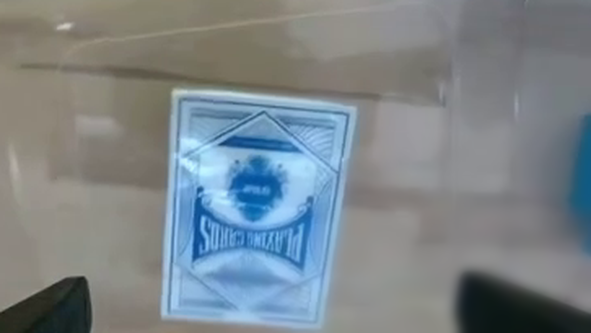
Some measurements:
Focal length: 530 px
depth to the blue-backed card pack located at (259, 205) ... 20.0 cm
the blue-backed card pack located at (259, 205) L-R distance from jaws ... 0.2 cm to the left
